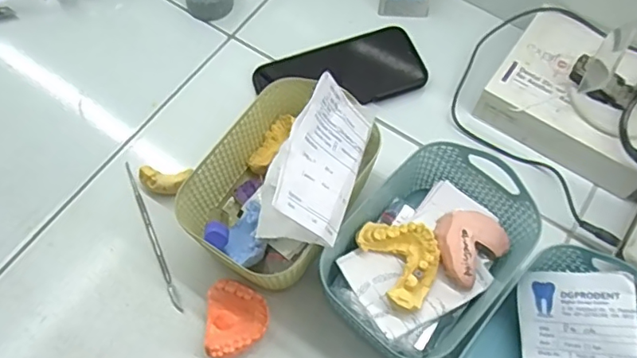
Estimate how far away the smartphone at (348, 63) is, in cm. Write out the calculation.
Opposite edges: (255, 93), (414, 45)
Physical size parallel to the image plane ≈ 17.2 cm
Size in pixels = √((414 - 255)² + (93 - 45)²) = 166 px
Focal length ≈ 540 px
Distance = focal length × physical size / size in pixels = 540 × 17.2 / 166 = 56.0 cm
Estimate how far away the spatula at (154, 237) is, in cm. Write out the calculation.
Opposite edges: (126, 162), (179, 312)
Physical size parallel to the image plane ≈ 14.4 cm
Size in pixels = √((179 - 126)² + (312 - 162)²) = 159 px
Distance = focal length × physical size / size in pixels = 540 × 14.4 / 159 = 48.9 cm
